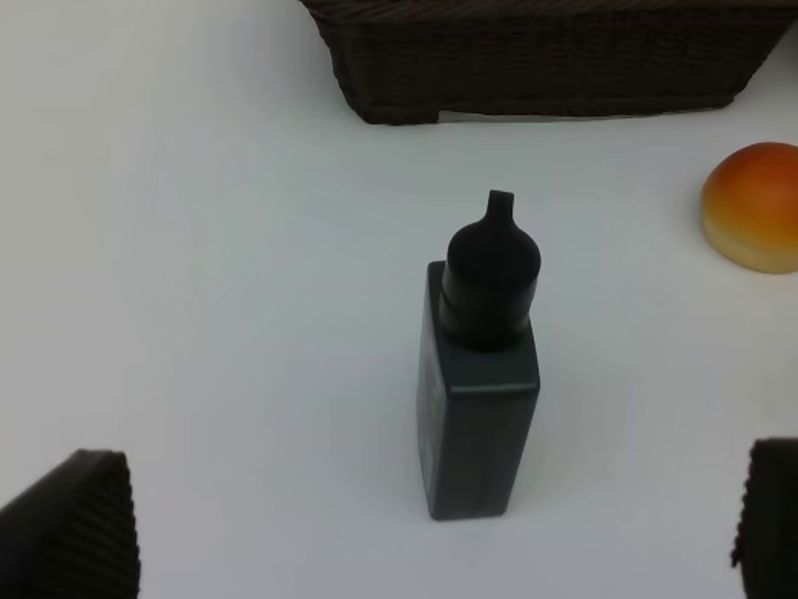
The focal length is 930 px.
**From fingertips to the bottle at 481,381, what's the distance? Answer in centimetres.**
17.1 cm

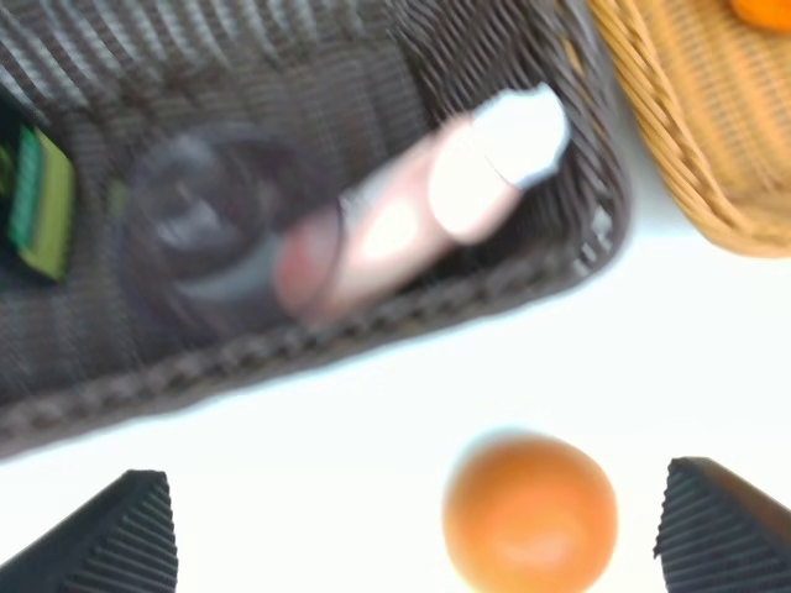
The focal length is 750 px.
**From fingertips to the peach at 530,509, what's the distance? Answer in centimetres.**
14.0 cm

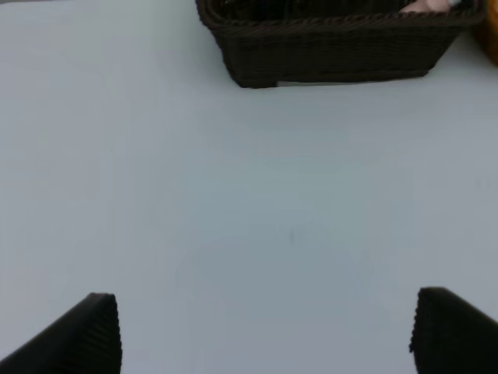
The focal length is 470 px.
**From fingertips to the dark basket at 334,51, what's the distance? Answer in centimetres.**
40.9 cm

